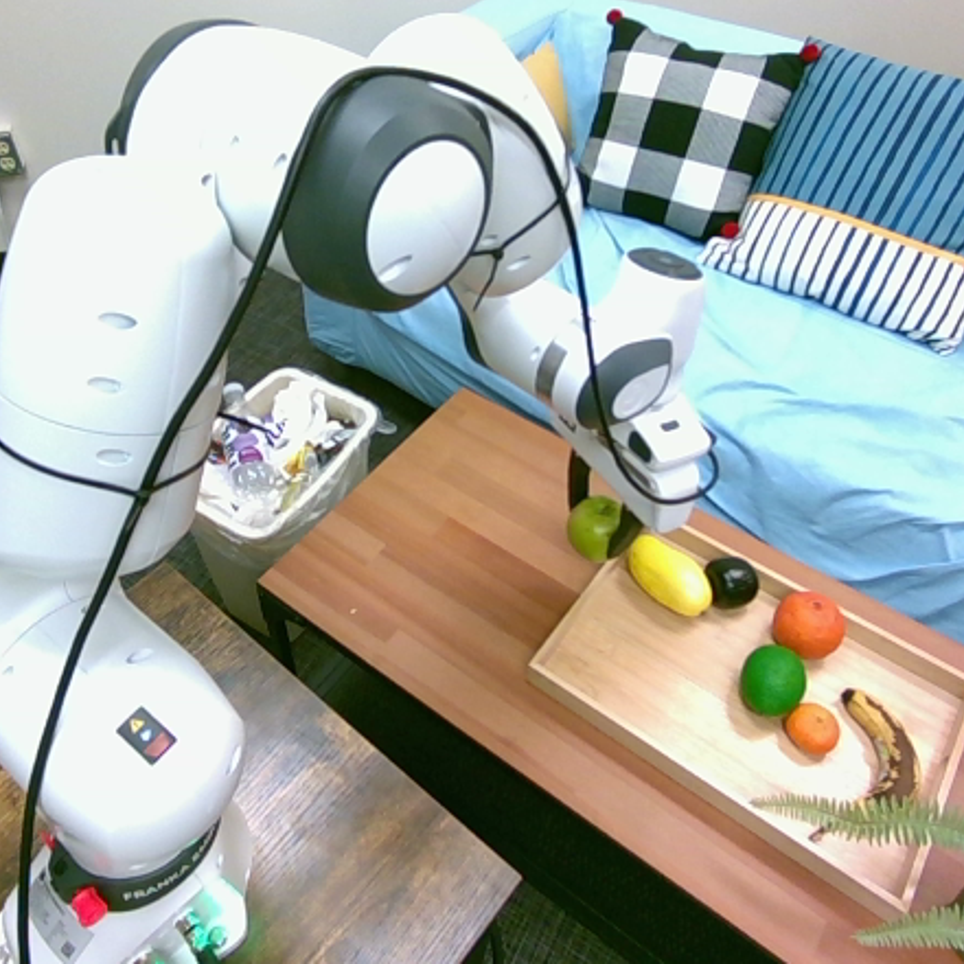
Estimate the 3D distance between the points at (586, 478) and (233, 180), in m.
0.65
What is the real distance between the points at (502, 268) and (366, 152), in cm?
20.5
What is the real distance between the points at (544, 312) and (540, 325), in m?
0.01
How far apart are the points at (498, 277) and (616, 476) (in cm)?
39.2
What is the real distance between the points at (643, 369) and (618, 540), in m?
0.27
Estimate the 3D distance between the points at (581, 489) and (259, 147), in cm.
66.8
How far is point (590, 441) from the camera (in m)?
0.91
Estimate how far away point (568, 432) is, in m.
0.95
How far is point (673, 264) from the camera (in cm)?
74.0
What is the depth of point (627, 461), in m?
0.86
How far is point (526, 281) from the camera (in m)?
0.56
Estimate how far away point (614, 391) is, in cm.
71.0
